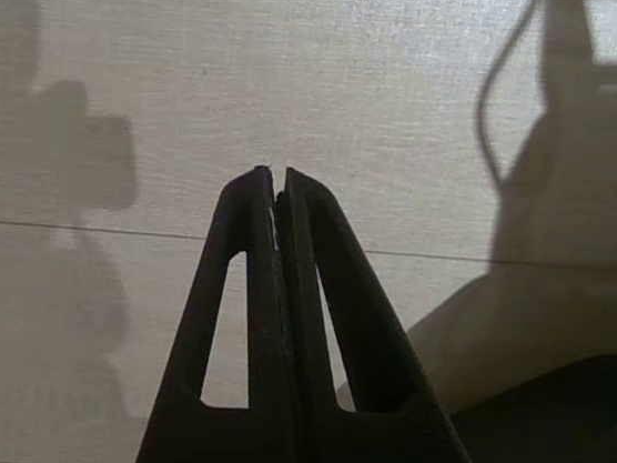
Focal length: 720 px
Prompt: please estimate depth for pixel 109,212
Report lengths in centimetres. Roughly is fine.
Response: around 46 cm

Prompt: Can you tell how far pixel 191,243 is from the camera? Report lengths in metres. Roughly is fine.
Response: around 0.47 m

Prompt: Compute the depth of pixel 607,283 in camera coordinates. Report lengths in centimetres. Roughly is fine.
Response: around 52 cm

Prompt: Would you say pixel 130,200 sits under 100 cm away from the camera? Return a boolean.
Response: true

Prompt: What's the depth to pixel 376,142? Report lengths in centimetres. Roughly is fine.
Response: around 46 cm

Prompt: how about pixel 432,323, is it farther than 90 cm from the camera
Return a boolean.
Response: false

